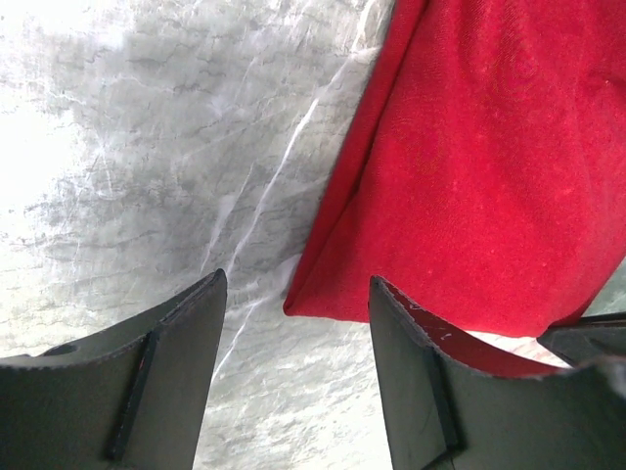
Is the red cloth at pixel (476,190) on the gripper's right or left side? Right, that's it.
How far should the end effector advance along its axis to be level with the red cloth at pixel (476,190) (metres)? 0.052 m from the fingertips.
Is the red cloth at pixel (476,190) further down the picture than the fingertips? No.
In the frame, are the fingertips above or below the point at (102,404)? In the frame, the fingertips are above the point at (102,404).
